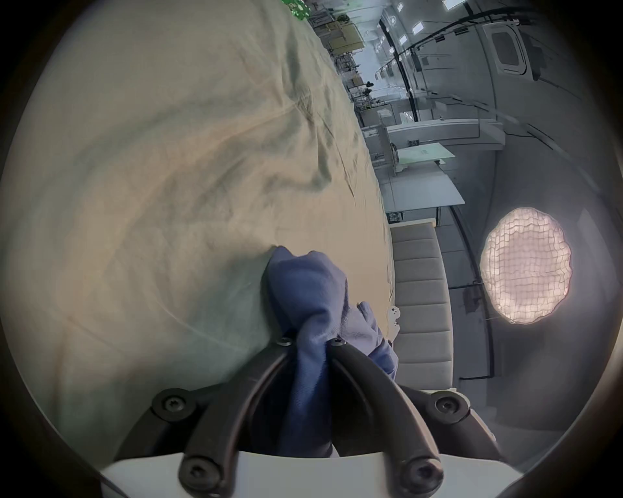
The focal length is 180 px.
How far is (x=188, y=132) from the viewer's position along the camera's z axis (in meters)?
0.074

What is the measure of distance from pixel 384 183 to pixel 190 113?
401.8 cm

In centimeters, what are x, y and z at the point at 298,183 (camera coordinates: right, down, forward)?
(-1.4, -6.8, 18.2)

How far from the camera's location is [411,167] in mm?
3556

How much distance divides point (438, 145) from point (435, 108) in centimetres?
322.9

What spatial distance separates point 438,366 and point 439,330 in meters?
0.200

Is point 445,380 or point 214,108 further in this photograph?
point 445,380

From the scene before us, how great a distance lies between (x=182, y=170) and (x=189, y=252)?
44mm

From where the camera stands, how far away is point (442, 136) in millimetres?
4137

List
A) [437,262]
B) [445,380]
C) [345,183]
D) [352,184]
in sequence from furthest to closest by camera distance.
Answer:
1. [437,262]
2. [445,380]
3. [352,184]
4. [345,183]

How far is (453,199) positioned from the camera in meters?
2.400

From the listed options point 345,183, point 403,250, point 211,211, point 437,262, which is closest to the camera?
point 211,211

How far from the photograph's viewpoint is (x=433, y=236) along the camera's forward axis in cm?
111.5

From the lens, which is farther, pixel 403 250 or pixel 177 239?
pixel 403 250

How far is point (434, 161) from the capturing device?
341.0 cm

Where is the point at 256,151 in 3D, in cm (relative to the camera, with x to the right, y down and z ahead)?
(-4.4, -7.8, 12.9)

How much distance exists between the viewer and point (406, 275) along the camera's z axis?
3.449ft

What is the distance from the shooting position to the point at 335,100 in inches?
16.59

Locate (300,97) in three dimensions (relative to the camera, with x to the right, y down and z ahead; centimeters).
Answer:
(-1.6, -22.6, 21.3)

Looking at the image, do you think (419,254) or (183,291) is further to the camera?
(419,254)

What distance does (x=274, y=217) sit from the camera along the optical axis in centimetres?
14.5

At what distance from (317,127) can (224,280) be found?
0.271 m

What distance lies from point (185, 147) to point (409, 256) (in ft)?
4.167
